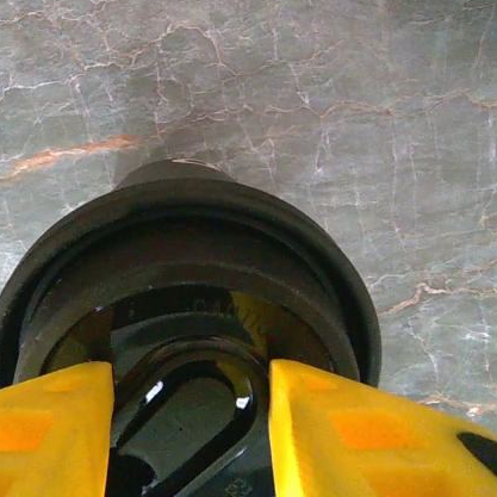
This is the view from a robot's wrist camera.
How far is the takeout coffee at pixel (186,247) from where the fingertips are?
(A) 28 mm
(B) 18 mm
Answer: (A) 28 mm
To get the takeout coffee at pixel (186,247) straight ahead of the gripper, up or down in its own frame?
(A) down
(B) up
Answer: (B) up
